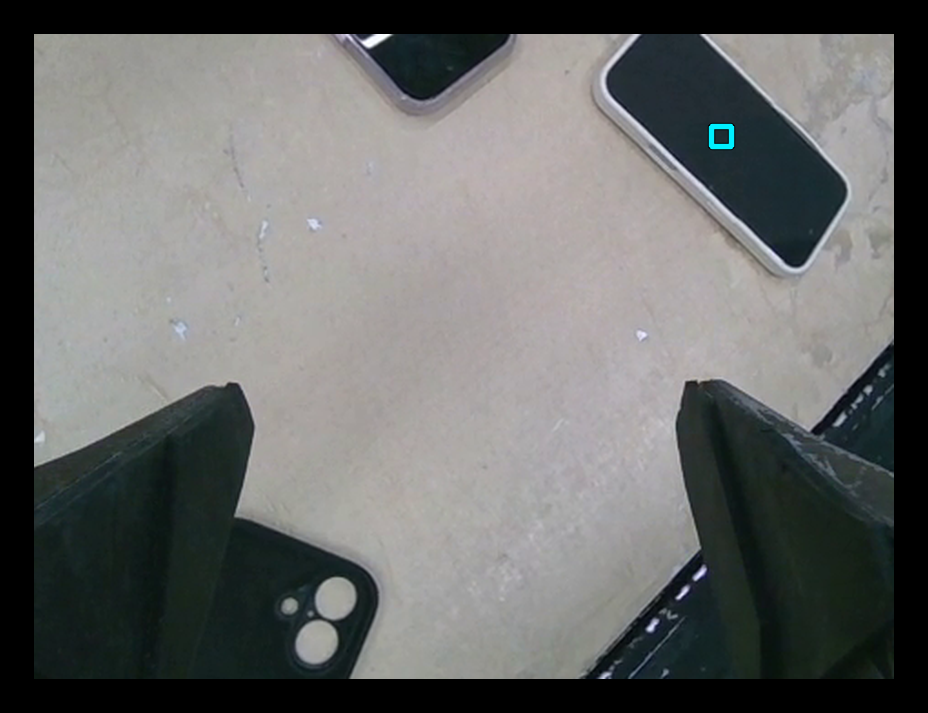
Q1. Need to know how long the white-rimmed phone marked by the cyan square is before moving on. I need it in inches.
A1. 6.0 in

